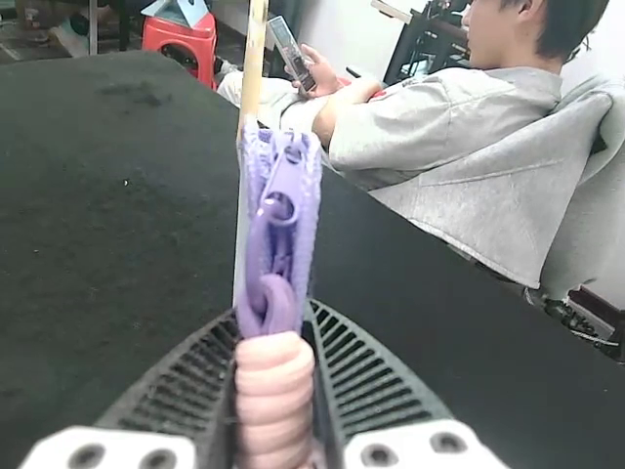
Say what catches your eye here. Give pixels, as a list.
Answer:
- pouch (283,186)

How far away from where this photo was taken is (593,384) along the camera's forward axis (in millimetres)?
452

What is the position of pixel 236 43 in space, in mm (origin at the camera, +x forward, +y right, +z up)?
(2836, -447, 1184)

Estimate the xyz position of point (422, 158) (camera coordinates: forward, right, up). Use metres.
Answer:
(0.672, 0.175, 0.107)

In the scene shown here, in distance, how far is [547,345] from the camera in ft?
1.566

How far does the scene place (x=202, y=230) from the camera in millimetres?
477

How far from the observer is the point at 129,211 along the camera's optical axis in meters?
0.471

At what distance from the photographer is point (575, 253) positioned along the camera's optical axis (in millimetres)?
699

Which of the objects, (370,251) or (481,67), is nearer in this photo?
(370,251)

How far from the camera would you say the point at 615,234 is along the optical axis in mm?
686

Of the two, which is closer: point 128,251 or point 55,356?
point 55,356

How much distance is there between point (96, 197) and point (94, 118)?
0.161 m

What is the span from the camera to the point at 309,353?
0.112m

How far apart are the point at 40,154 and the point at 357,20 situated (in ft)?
7.257

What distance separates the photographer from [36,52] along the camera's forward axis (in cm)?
211.7

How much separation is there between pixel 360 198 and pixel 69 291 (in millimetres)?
357

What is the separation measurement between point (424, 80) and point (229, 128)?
30.7 cm

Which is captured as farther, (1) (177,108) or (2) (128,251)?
(1) (177,108)
